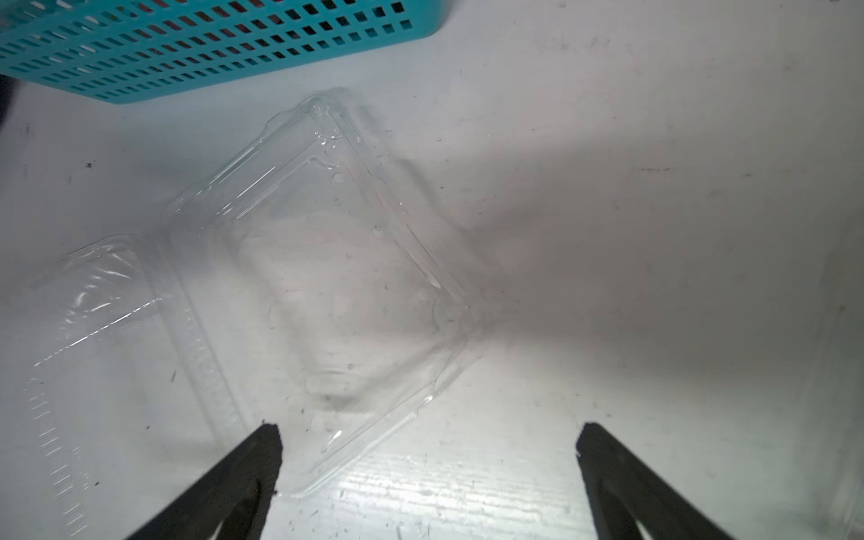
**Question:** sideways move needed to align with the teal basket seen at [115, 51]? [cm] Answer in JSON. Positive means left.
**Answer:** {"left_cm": 18.5}

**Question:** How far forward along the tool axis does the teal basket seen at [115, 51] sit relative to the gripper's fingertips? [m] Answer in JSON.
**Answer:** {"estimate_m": 0.145}

